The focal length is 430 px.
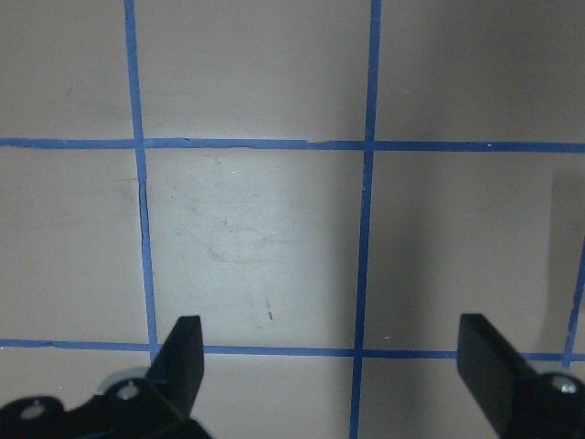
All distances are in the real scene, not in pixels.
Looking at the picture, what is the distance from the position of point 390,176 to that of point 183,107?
22.5cm

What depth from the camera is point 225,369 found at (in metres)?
0.50

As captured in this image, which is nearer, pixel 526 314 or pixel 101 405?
pixel 101 405

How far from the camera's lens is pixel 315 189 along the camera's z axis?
1.483 feet

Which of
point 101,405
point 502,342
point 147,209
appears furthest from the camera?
point 147,209

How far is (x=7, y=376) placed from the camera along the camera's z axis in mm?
512

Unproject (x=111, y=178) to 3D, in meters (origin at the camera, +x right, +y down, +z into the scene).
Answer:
(-0.201, -0.042, 0.455)

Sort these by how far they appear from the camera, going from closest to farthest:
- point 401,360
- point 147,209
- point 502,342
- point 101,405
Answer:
point 101,405 → point 502,342 → point 147,209 → point 401,360

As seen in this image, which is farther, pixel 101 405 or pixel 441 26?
pixel 441 26

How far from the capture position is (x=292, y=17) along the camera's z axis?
1.361 feet

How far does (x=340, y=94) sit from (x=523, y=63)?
181mm

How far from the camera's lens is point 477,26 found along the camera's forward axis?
41.2cm

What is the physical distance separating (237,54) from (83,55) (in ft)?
0.51

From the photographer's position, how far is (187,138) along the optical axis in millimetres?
443

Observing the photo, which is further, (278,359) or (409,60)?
(278,359)

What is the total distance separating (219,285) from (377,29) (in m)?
0.31

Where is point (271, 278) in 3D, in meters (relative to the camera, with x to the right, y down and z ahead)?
(-0.032, 0.067, 0.475)

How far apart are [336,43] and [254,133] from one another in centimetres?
12.0

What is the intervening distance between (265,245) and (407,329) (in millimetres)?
187

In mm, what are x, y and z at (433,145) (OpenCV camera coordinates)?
(137, -74, 439)

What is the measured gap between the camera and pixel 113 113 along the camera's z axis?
1.442ft

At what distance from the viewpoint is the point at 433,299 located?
476mm

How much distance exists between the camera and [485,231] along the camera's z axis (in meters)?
0.46
